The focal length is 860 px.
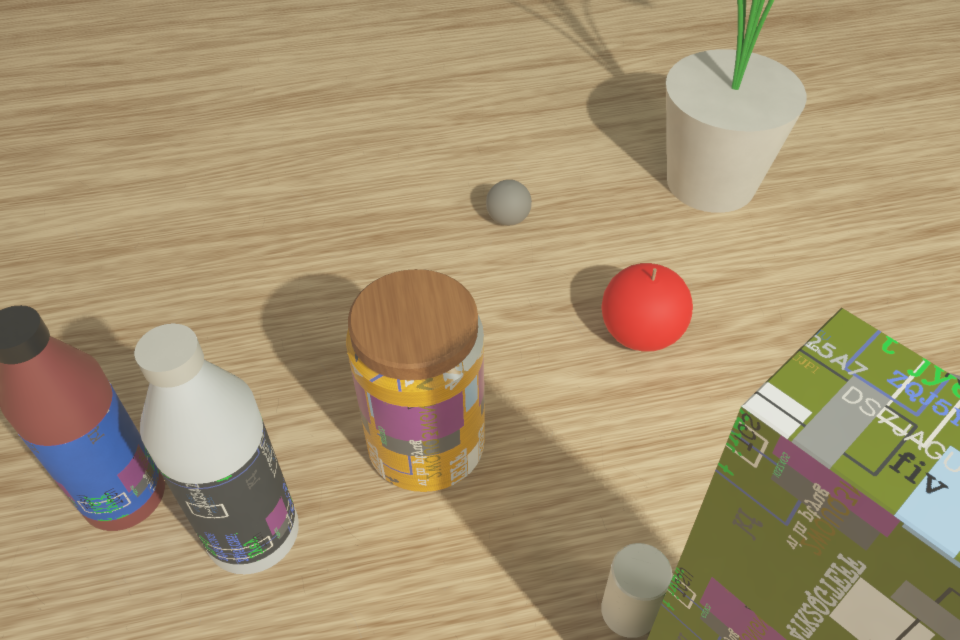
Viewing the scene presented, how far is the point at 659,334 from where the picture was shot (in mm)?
625

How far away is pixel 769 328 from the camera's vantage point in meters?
0.68

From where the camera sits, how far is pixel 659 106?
2.832ft

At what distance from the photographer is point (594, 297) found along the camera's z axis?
700mm

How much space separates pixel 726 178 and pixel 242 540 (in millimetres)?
480

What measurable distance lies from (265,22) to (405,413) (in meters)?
0.64

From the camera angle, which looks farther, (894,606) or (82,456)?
(82,456)

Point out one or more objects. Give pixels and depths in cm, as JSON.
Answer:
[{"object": "bottle", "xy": [214, 453], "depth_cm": 44.6}, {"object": "ball", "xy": [508, 202], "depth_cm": 72.5}]

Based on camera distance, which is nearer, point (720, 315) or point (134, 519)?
point (134, 519)

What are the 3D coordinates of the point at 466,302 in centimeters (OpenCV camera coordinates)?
(-0.8, -1.0, 50.8)

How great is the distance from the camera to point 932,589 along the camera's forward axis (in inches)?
9.46

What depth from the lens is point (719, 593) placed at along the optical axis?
1.094 ft

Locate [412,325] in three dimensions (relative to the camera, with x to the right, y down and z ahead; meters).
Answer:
(-0.039, 0.003, 0.497)

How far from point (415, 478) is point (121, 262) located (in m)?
0.34

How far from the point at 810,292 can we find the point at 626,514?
0.26 metres

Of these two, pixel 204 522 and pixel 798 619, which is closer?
pixel 798 619

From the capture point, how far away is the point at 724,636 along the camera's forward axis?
35.0 centimetres

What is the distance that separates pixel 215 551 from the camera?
1.739 ft
